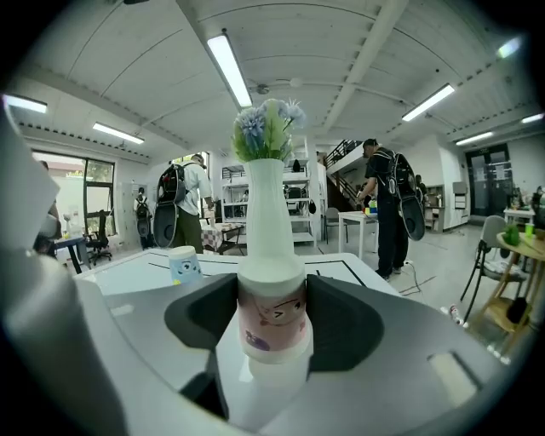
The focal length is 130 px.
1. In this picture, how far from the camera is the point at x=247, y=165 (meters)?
0.220 m
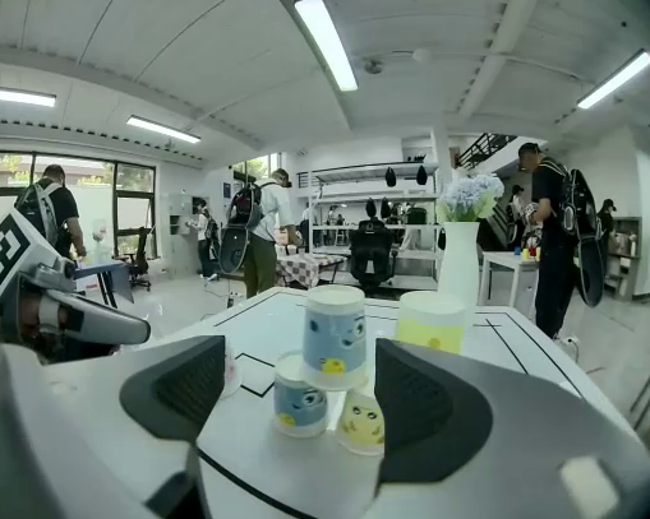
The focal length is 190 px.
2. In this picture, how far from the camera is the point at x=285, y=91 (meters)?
1.993 m
